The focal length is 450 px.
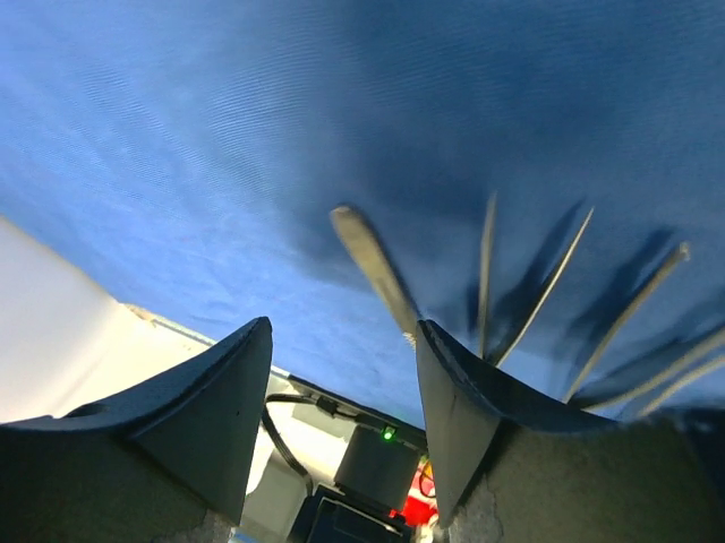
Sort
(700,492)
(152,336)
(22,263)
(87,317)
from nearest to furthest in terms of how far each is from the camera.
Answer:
(700,492), (22,263), (87,317), (152,336)

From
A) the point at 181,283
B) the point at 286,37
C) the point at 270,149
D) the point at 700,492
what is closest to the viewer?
the point at 700,492

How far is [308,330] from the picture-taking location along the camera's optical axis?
0.235 metres

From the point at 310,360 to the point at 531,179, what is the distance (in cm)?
24.1

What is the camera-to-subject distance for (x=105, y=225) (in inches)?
8.86

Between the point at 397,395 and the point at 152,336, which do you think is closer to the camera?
the point at 397,395

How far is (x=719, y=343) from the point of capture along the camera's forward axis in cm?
9.7

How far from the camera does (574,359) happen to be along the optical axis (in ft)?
0.439

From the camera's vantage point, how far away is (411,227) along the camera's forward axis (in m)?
0.110

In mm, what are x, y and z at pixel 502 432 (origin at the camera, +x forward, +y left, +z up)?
(61, -20, -21)

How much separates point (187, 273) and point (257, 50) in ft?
0.587

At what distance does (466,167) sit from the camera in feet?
0.278

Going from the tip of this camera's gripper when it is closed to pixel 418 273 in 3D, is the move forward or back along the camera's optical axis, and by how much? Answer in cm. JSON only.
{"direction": "back", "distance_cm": 2.0}

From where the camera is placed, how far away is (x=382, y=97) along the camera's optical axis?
7.9 centimetres

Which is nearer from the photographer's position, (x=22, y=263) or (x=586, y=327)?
(x=586, y=327)

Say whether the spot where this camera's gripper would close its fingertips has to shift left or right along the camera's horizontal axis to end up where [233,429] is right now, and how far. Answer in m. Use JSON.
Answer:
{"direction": "left", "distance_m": 0.025}

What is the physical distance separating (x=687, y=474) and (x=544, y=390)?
5.72 inches

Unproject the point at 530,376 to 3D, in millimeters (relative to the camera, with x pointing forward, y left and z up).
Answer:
(159, -61, -36)

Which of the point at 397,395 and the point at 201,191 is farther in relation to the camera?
the point at 397,395

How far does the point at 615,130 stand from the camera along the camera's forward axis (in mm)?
65

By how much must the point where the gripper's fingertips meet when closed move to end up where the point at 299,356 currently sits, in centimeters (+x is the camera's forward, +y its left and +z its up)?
(15.4, 3.6, -3.7)

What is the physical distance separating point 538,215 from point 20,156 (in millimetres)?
211

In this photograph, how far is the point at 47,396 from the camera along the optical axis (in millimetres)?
409

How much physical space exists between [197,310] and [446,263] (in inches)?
9.52

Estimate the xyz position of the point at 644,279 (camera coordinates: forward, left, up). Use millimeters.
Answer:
(90, -58, -1)

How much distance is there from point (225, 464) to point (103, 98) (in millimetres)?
100

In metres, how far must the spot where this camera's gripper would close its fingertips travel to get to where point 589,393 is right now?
0.086
